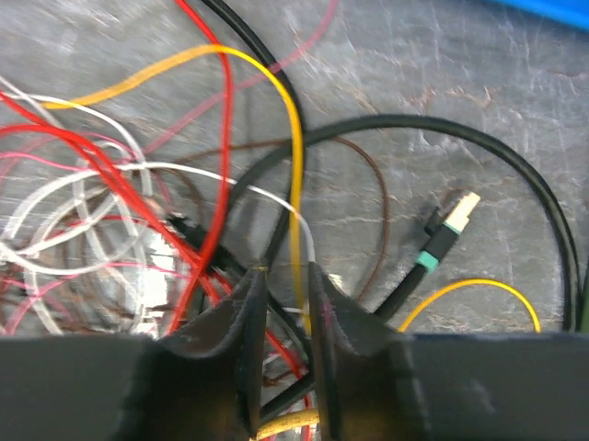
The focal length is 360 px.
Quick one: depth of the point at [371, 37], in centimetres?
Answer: 17.2 cm
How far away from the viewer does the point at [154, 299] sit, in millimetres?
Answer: 161 mm
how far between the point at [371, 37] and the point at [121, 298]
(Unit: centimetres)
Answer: 17.0 cm
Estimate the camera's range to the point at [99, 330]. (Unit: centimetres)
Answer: 16.4 cm
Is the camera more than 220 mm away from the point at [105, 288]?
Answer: no
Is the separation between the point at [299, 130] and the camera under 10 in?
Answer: yes
